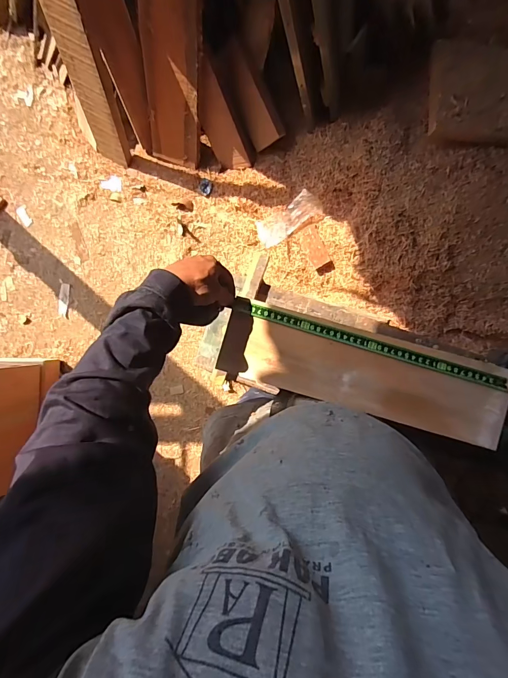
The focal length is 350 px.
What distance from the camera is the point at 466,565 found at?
233mm

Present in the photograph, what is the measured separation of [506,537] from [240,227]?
60.21 inches

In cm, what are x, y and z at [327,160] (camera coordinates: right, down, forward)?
(24.0, -58.1, 112.7)

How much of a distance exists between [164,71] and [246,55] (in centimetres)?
26.3

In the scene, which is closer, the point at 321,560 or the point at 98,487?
the point at 321,560

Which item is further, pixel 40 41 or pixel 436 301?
pixel 40 41

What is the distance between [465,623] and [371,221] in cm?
103.4

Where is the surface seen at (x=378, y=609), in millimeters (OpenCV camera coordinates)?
(67, 145, 186)

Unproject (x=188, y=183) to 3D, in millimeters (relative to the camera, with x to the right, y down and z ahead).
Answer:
(-259, -611, 1364)

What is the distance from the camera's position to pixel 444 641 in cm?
18.0

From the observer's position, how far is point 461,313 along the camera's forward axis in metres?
1.11

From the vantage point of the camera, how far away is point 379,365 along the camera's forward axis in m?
0.50

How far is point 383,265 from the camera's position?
3.563 ft

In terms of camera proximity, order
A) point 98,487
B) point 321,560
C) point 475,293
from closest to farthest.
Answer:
point 321,560 < point 98,487 < point 475,293

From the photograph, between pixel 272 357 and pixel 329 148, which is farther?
pixel 329 148

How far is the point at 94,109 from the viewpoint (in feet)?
3.82

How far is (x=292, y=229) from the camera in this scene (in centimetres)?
119.1

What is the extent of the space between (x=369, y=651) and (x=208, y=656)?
7.9 cm

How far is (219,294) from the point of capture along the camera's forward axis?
1.534 feet

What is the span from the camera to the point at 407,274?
3.558 feet

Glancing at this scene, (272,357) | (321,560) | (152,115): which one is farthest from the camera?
(152,115)

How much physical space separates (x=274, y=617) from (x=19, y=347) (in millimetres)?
1587

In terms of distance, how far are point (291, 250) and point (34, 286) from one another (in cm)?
106.2
